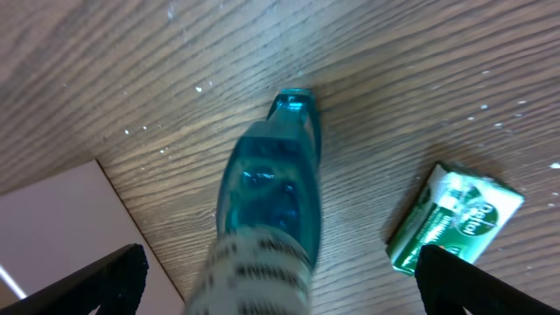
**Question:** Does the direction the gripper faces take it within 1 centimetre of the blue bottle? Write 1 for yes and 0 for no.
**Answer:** 0

